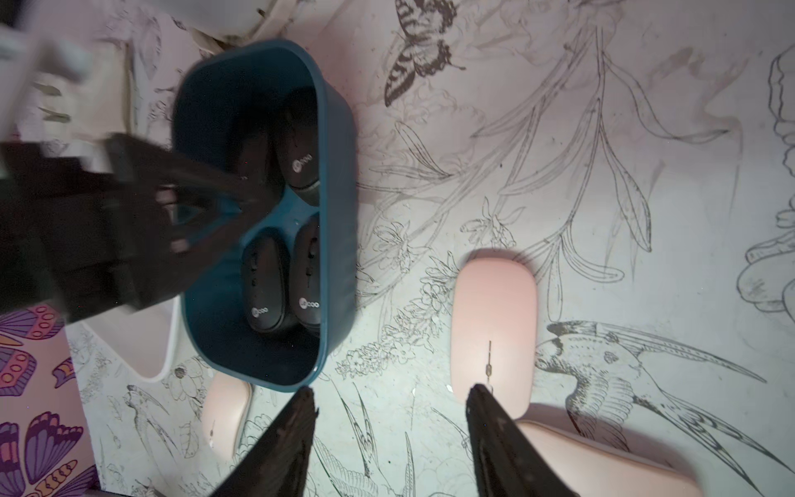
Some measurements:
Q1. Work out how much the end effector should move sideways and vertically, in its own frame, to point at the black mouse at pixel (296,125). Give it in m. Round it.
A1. left by 0.08 metres, up by 0.07 metres

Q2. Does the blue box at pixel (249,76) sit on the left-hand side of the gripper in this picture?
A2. yes

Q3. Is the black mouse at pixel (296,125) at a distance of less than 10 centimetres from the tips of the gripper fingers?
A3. no

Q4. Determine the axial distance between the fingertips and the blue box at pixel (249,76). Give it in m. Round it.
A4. 0.21 metres

